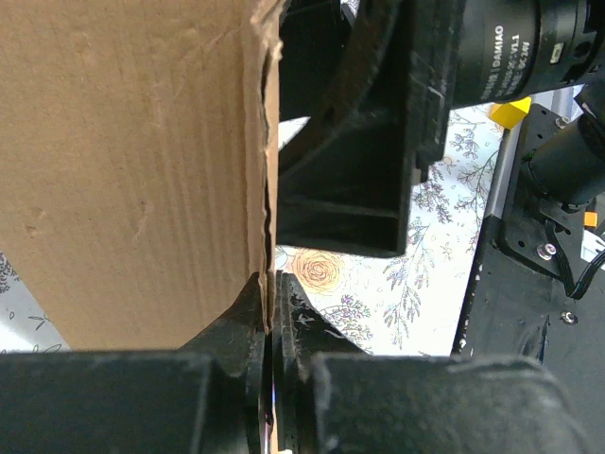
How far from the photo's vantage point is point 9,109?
0.103 m

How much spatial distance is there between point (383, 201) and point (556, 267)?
0.872 feet

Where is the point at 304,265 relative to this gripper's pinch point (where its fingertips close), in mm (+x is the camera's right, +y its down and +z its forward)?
(11, 6, 135)

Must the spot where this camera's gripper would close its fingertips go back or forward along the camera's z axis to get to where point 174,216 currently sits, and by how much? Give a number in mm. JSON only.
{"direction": "back", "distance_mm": 26}

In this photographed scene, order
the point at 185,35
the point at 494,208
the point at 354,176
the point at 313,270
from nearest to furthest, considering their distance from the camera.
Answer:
1. the point at 185,35
2. the point at 354,176
3. the point at 313,270
4. the point at 494,208

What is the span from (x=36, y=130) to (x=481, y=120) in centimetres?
40.7

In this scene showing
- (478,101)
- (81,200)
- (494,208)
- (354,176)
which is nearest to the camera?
(81,200)

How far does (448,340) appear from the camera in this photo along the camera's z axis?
288 millimetres

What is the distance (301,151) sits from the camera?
13.6 cm

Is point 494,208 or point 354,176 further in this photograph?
point 494,208

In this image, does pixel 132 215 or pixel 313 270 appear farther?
pixel 313 270

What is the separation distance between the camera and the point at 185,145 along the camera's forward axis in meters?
0.106

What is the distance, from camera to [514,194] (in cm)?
36.4

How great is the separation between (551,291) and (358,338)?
0.570 feet

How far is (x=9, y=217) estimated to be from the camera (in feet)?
0.428

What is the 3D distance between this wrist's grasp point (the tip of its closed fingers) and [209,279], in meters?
0.025

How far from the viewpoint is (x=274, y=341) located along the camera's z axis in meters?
0.084

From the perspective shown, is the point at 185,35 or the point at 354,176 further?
the point at 354,176

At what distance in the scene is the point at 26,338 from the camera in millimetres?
213

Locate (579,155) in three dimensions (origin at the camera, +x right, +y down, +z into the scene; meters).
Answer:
(0.223, -0.057, 0.336)

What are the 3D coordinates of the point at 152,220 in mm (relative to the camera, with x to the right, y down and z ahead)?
(-47, -2, 125)

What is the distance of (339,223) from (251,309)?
0.239ft

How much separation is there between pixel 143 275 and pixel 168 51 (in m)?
0.082

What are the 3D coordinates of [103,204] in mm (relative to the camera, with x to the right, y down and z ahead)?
(-61, -7, 122)

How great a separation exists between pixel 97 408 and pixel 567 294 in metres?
0.373

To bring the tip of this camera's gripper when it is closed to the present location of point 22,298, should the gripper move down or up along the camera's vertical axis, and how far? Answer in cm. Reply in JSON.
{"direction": "down", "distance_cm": 2.0}

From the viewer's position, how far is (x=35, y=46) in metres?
0.092
